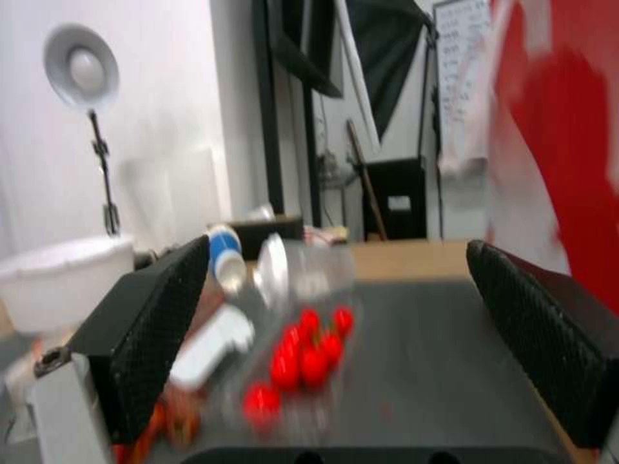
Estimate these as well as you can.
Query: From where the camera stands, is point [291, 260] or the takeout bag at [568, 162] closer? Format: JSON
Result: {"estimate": "takeout bag at [568, 162]"}
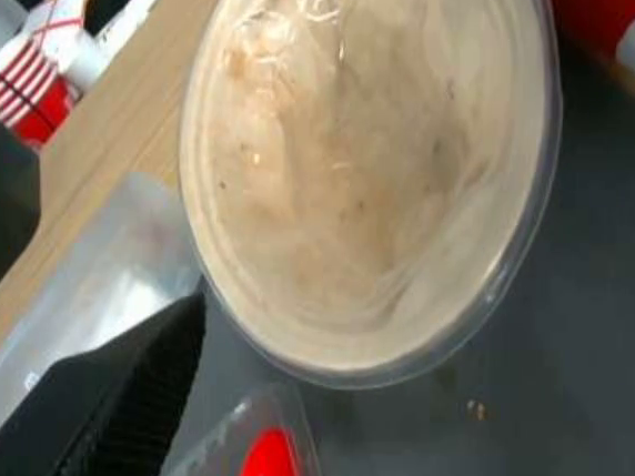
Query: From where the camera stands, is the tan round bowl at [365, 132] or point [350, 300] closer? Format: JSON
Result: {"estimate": "point [350, 300]"}
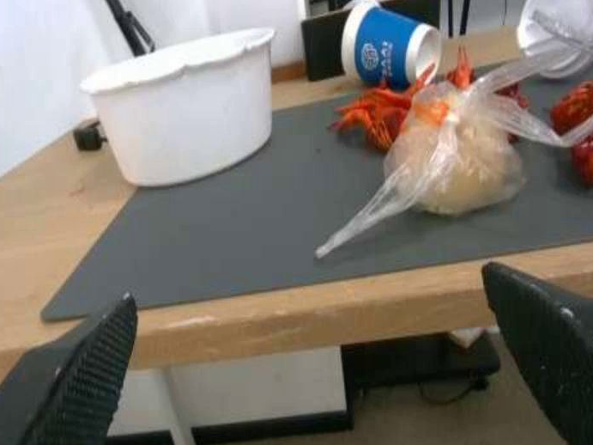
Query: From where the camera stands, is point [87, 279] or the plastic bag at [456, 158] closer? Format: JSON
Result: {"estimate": "plastic bag at [456, 158]"}
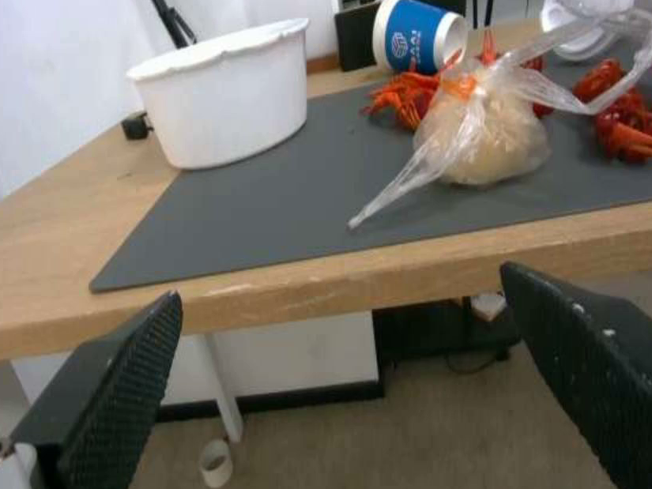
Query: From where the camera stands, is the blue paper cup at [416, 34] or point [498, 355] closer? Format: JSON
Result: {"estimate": "blue paper cup at [416, 34]"}
